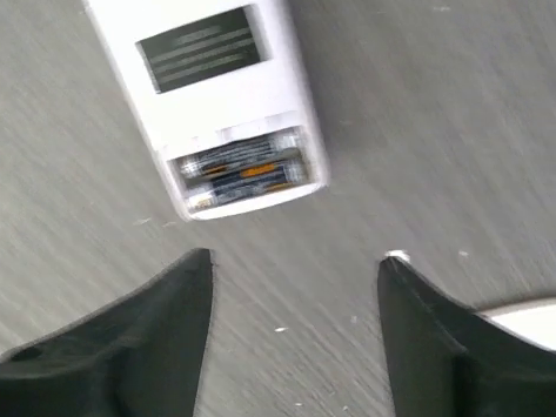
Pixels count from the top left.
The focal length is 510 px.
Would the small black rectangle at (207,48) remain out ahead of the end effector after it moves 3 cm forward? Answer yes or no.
yes
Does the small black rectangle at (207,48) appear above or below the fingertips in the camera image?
above
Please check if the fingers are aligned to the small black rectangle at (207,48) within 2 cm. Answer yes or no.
no
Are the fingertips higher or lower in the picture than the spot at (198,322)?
higher
